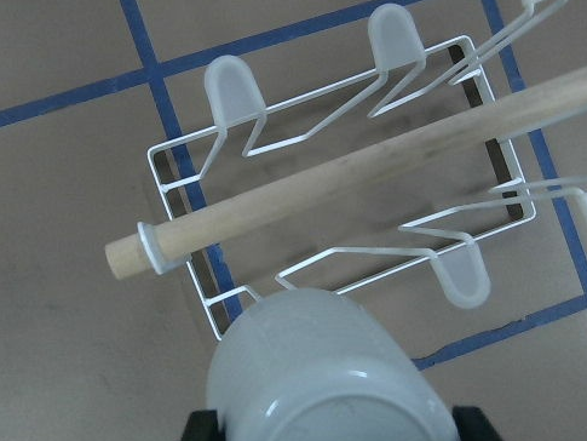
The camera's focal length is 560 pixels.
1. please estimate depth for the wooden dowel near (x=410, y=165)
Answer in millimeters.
It's 206mm away.
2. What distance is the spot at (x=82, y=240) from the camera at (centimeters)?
About 36cm from the camera.
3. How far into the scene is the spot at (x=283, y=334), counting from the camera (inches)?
I'd estimate 6in.
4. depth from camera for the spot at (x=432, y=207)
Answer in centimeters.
The spot at (x=432, y=207) sits about 38cm away.
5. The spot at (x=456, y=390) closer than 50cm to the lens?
yes
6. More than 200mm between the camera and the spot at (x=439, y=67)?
yes
